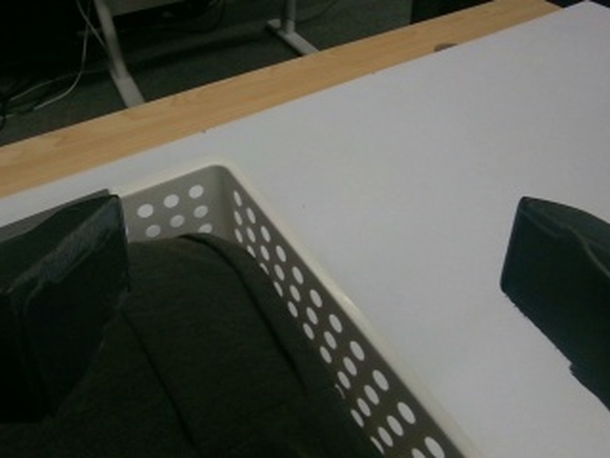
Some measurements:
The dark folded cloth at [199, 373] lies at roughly 22.4 cm from the camera.
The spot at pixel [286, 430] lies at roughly 20.9 cm from the camera.
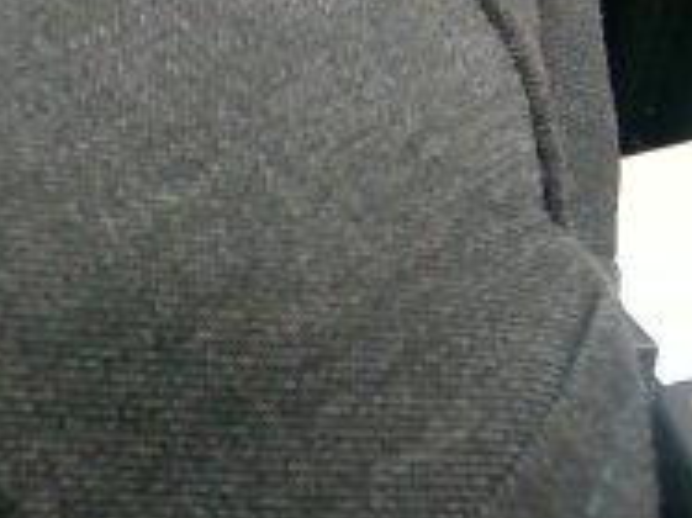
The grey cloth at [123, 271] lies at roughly 5.4 cm from the camera.
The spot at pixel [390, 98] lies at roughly 6.7 cm from the camera.
